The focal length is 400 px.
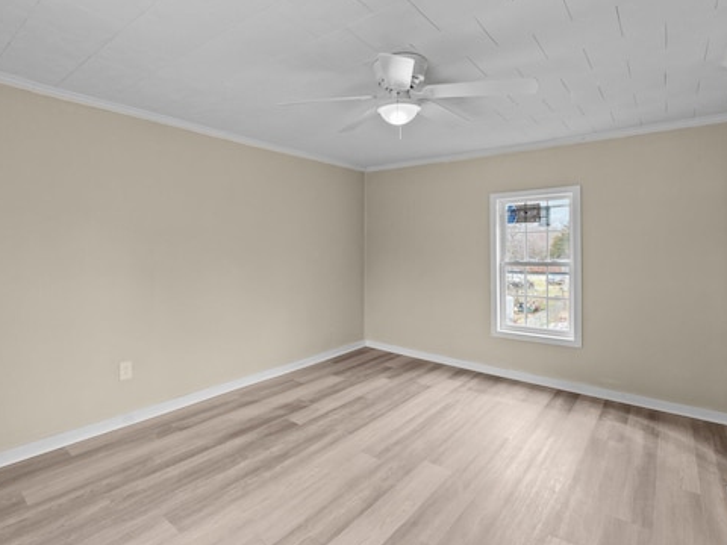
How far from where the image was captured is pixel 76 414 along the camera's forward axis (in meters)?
2.78

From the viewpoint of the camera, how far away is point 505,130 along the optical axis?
146 inches

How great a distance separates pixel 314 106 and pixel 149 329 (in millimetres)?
2222

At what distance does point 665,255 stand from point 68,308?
15.8 feet

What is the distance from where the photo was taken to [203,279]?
11.7ft

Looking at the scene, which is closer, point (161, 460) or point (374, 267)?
point (161, 460)

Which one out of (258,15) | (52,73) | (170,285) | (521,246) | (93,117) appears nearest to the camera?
(258,15)

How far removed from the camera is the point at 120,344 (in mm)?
2999

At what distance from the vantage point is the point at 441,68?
2.33 meters

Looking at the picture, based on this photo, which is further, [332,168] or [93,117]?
[332,168]

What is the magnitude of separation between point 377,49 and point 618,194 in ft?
9.52

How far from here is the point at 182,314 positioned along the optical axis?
3403mm

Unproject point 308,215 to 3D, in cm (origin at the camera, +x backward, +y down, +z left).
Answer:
(-462, -67, 66)

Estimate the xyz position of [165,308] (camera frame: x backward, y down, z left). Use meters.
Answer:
(-3.28, 0.30, 1.68)

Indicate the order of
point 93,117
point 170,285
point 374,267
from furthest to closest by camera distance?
point 374,267 → point 170,285 → point 93,117

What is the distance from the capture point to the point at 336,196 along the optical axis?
5.03m

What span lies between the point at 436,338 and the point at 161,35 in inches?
163

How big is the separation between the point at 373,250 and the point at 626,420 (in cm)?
317

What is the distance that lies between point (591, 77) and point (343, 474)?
2.94 metres

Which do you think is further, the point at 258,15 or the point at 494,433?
the point at 494,433

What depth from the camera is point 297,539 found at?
2004 millimetres

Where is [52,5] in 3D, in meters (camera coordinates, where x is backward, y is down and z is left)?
(-1.60, -1.18, 1.37)

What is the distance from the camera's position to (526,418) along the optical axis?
3.51 m
